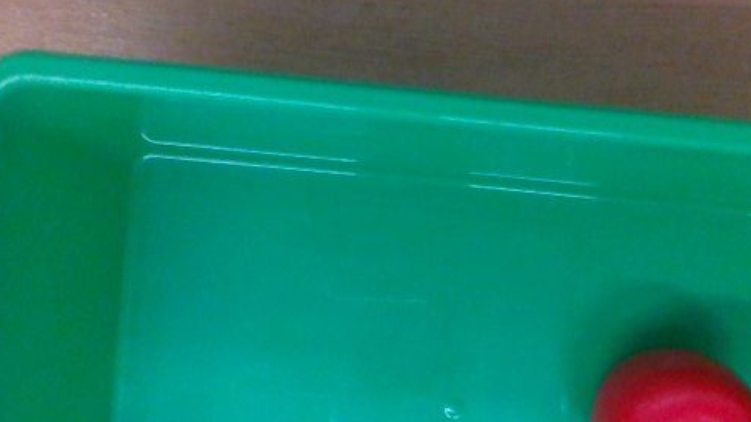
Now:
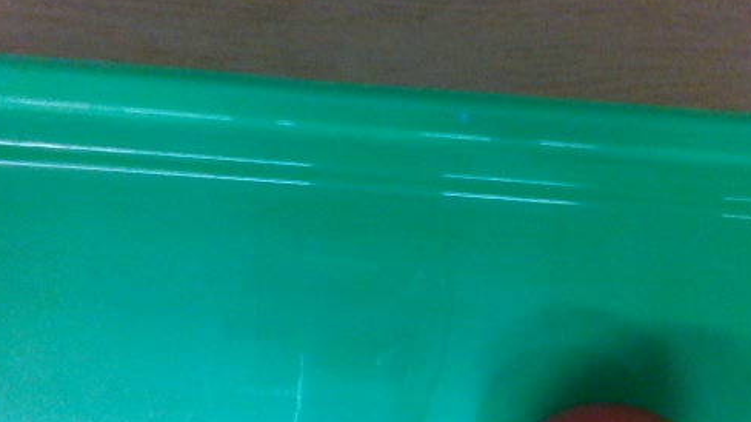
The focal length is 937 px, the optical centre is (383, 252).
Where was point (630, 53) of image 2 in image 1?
[685, 94]
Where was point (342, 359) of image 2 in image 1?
[467, 316]
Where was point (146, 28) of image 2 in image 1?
[336, 70]
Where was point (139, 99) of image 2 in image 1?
[397, 109]
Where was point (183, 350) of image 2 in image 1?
[351, 305]
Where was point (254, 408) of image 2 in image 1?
[400, 351]
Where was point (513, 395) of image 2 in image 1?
[594, 346]
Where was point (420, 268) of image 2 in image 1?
[528, 249]
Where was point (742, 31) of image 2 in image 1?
out of view
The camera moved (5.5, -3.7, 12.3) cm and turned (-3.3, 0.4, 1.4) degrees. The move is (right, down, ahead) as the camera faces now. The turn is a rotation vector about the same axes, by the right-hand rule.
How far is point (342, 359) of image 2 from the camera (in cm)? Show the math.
Same point in image 1: (467, 316)
Lens distortion: small
Corrected for the turn = (467, 316) rotated by (3.3, -0.4, -1.4) degrees = (461, 260)
Parallax in x = 461 - 342 = 119 px
Pixels from centre = 461 - 383 = 78 px
Depth = (focal length * move right - pixels from centre * move ahead) / parallax = (937 * 5.5 - 78 * 12.3) / 119 = (5153.5 - 959.4) / 119 = 4194.1 / 119 = 35.2 cm
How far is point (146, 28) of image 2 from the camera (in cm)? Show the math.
Same point in image 1: (336, 70)
Lens distortion: small
Corrected for the turn = (336, 70) rotated by (3.3, -0.4, -1.4) degrees = (324, 15)
Parallax in x = 324 - 146 = 178 px
Pixels from centre = 324 - 383 = -59 px
Depth = (focal length * move right - pixels from centre * move ahead) / parallax = (937 * 5.5 - (-59) * 12.3) / 178 = (5153.5 - (-725.7)) / 178 = 5879.2 / 178 = 33.0 cm
